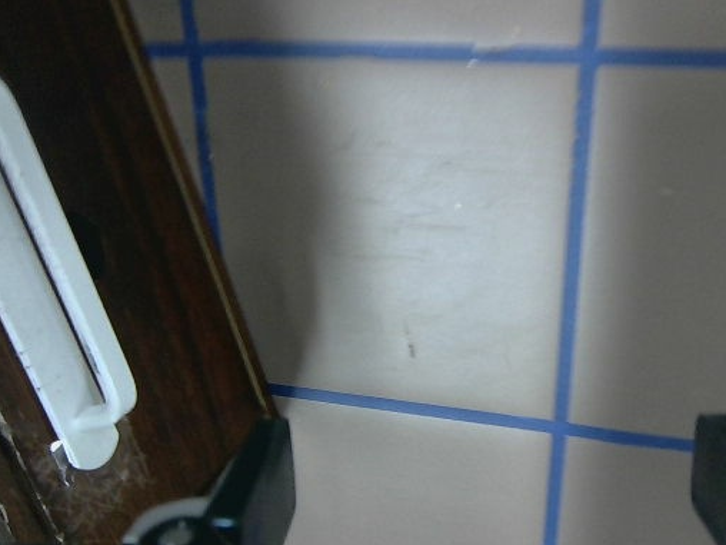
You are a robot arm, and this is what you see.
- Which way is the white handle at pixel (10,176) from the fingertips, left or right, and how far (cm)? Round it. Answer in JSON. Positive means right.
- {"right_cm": -19}
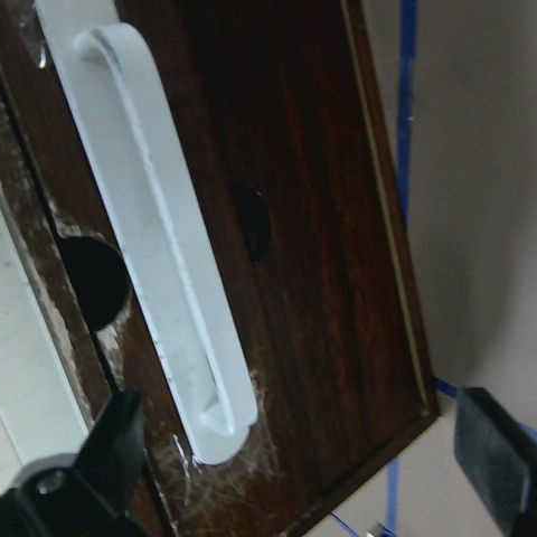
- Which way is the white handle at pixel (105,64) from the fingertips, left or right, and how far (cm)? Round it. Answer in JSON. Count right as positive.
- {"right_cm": -6}
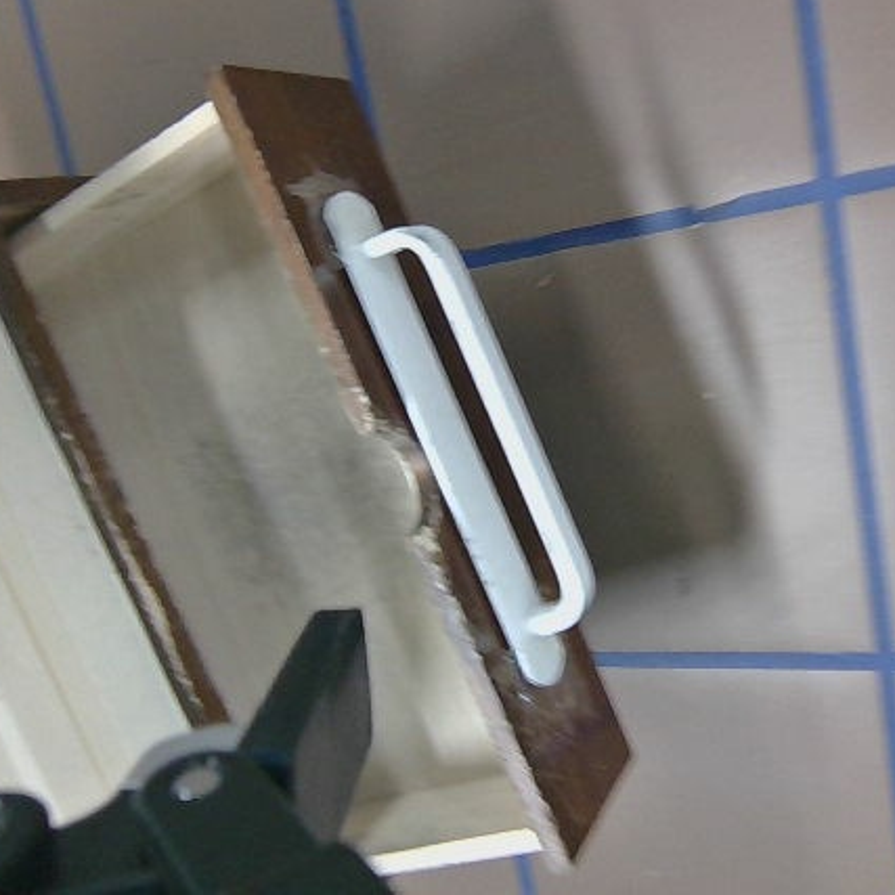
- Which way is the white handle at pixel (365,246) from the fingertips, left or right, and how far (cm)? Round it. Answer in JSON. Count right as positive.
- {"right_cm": -10}
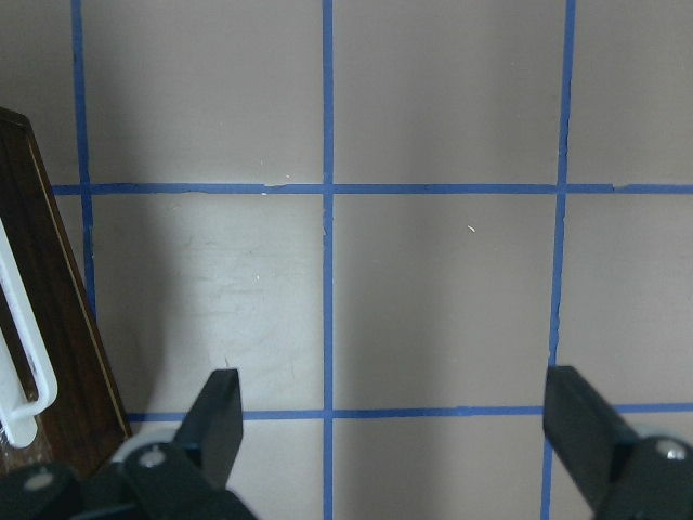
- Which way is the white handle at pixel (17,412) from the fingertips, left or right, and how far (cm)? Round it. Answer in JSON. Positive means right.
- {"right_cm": -25}
